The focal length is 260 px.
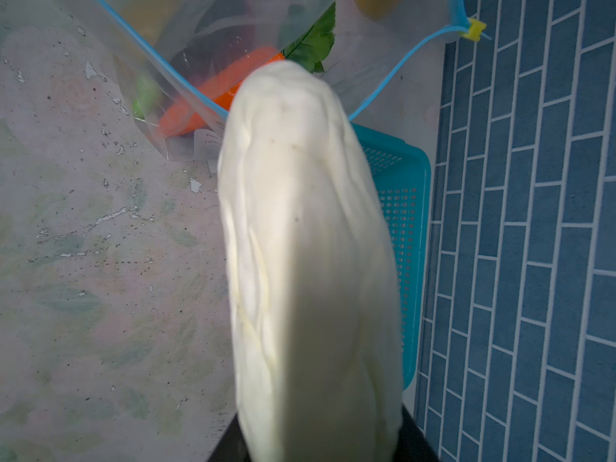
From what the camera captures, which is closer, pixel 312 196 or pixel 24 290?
pixel 312 196

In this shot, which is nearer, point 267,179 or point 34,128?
point 267,179

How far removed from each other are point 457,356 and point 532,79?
0.51m

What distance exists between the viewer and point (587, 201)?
14.89 inches

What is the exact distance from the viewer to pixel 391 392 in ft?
0.21

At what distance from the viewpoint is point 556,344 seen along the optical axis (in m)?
0.40

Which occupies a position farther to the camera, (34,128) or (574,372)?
(574,372)

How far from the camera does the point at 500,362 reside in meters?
0.46

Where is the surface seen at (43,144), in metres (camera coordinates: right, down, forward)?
(-0.262, -0.080, 0.272)

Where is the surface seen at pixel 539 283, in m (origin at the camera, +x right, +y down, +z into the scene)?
(0.389, 0.083, 0.421)

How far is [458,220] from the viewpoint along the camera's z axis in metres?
0.55

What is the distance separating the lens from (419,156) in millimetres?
389

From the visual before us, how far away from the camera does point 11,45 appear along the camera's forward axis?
0.26 m

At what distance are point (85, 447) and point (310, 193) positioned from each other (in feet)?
1.37

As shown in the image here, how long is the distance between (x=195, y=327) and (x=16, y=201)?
0.21 metres

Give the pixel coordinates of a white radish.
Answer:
[309,260]

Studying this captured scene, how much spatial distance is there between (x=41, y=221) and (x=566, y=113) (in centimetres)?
71.4

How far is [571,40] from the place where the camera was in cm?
41.1
